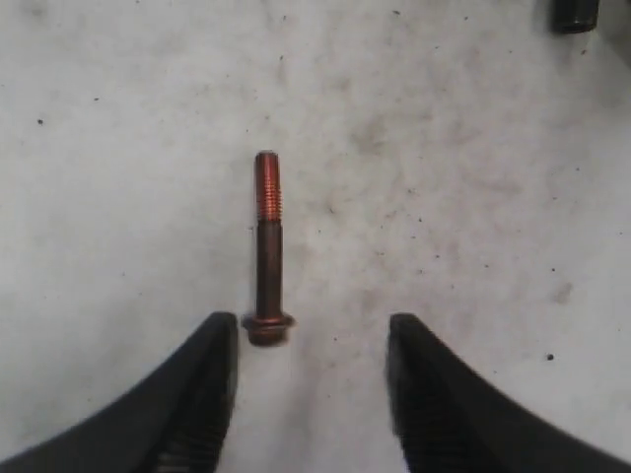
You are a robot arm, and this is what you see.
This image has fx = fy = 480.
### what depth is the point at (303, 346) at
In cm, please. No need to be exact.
21 cm.

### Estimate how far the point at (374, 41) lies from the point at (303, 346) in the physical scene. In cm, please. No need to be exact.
About 13 cm, straight-line.

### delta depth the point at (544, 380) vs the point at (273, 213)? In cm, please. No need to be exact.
It's 6 cm deeper.

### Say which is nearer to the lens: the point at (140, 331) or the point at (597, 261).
It looks like the point at (140, 331) is nearer.

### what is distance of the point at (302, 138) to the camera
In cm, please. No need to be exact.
It's roughly 20 cm from the lens.

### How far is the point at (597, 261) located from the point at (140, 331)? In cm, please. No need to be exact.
My estimate is 23 cm.

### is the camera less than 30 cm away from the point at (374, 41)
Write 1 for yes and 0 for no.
1

